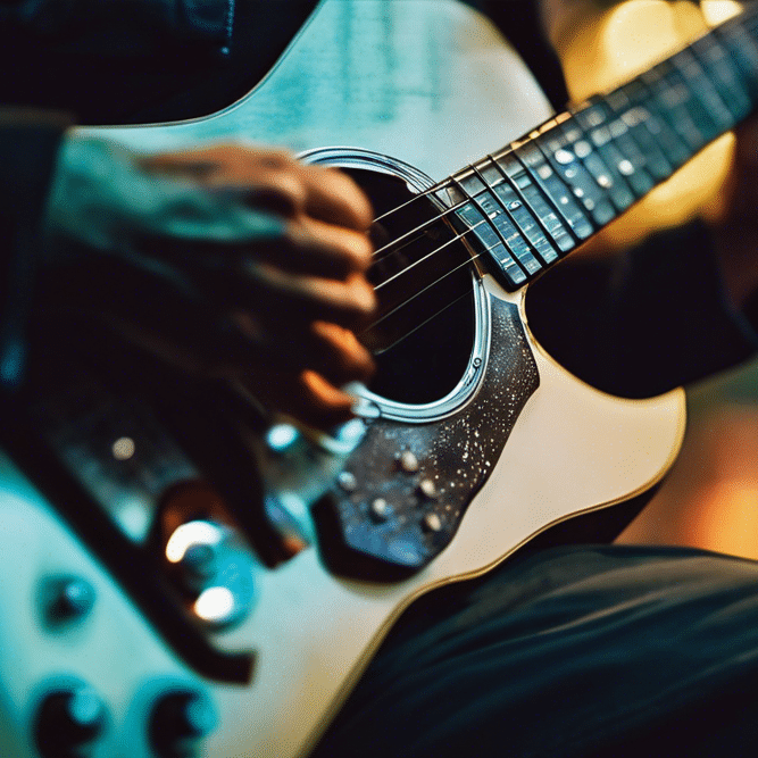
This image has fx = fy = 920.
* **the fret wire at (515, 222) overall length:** 0.056 m
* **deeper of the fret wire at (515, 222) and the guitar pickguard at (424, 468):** the fret wire
